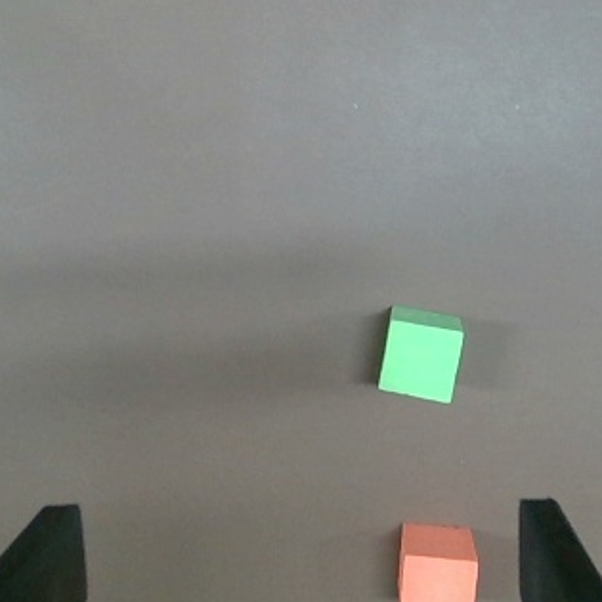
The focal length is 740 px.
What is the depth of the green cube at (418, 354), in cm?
60.4
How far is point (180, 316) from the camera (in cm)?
65.5
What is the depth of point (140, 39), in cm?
62.8
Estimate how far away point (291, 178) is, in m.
0.639
